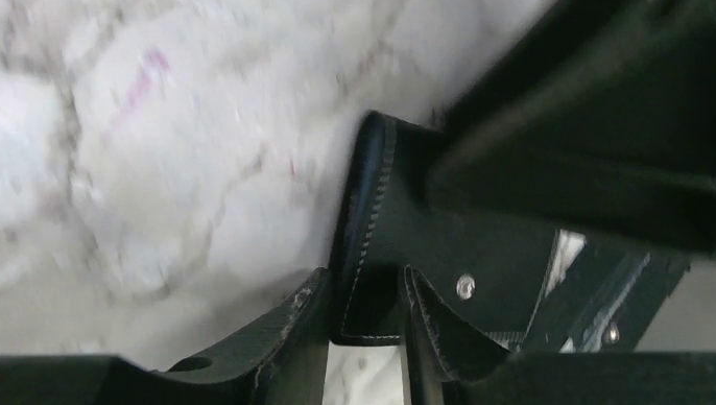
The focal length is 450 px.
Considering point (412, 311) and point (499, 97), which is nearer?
point (412, 311)

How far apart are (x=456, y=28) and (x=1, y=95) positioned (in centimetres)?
13.8

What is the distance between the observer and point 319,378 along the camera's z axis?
0.12 metres

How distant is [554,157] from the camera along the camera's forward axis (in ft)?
0.39

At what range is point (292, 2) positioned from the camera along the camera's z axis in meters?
0.13

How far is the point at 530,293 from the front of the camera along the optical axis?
0.19 m

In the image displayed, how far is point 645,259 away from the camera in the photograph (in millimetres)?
289

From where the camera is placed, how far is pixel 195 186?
129 mm

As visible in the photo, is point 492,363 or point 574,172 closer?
point 492,363

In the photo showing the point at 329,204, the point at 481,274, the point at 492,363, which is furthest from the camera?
the point at 481,274

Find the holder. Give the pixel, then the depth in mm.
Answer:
(373, 278), 152 mm

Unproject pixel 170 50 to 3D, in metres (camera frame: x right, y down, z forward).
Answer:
(-0.048, -0.039, 0.120)

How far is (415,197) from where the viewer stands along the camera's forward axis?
0.15 metres

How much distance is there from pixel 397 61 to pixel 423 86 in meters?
0.01

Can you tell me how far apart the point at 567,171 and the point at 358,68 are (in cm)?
7.3

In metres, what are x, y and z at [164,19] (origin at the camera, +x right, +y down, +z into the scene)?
(-0.048, -0.046, 0.118)

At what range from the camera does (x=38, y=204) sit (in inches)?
4.35

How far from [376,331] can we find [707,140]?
113 mm
